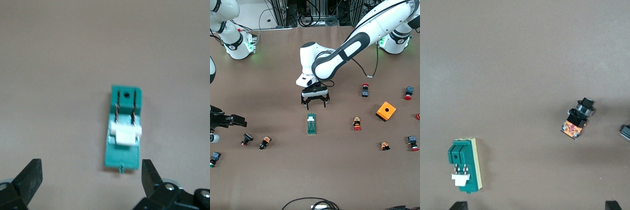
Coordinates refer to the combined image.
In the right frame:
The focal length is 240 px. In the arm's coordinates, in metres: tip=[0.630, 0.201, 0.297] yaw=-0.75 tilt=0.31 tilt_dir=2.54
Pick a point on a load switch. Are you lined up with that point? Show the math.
Load switch: pixel (464, 163)
Where the gripper would land: (593, 129)
Error right in the picture ≈ -0.262 m
Error up in the picture ≈ -0.073 m
Picture right, in the arm's axes = (cos(yaw), sin(yaw)) = (cos(-0.75), sin(-0.75)) = (0.732, -0.682)
Picture up, in the arm's axes = (-sin(yaw), cos(yaw)) = (0.682, 0.732)
Move = error right × picture right + error up × picture up = -0.262 × (0.732, -0.682) + (-0.073) × (0.682, 0.732) = (-0.242, 0.125) m
New position = tip + move = (0.630, 0.201) + (-0.242, 0.125) = (0.388, 0.326) m
Length of the move = √((-0.242)² + 0.125²) = 0.272 m
Lined up (within 0.02 m)? 0.272 ≥ 0.02, so no
